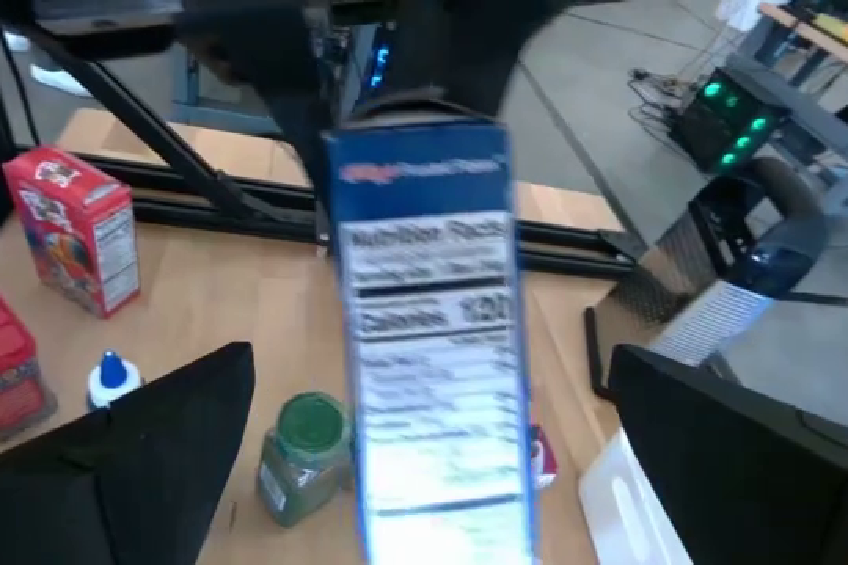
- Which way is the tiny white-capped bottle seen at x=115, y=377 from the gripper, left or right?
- left
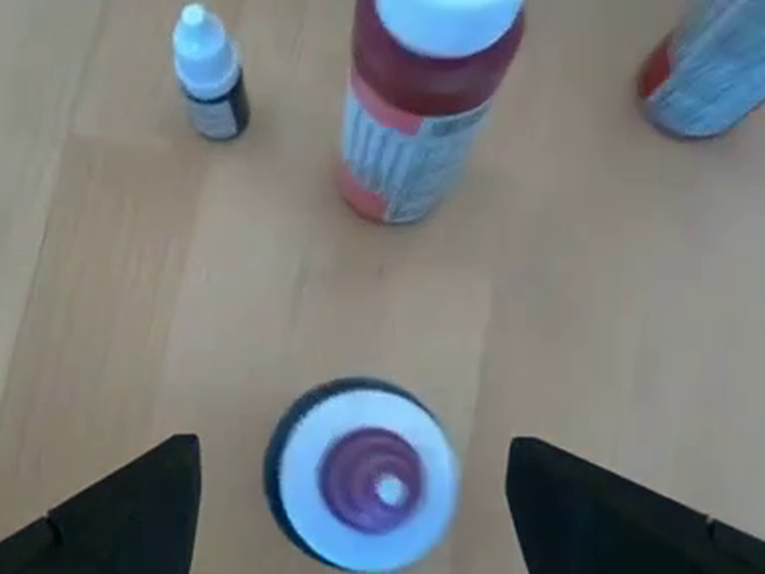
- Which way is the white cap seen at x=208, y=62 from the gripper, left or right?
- left
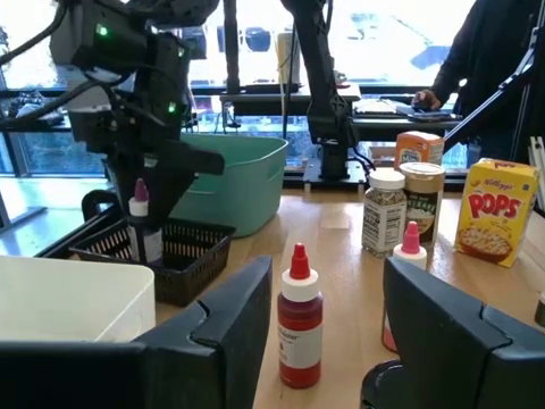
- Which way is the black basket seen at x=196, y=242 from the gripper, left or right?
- left
